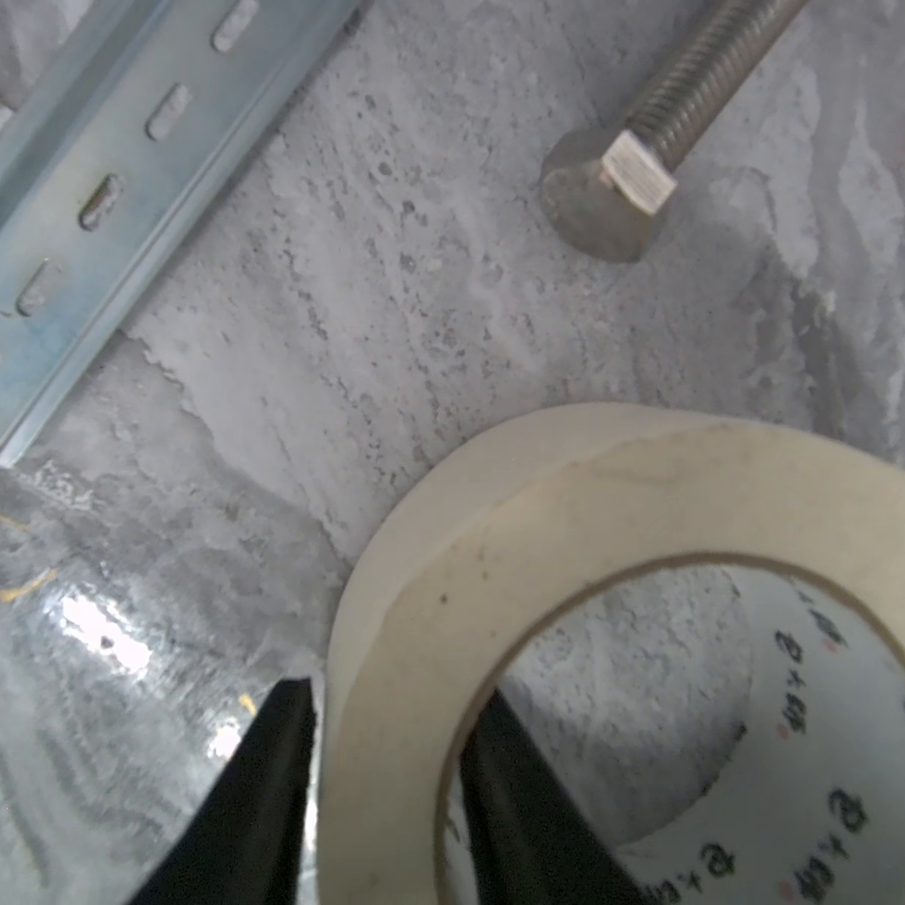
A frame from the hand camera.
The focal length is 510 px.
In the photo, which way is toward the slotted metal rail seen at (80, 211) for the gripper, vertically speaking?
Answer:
up
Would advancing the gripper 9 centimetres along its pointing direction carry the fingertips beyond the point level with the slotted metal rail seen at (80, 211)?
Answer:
yes
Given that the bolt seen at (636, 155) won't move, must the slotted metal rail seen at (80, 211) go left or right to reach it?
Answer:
right
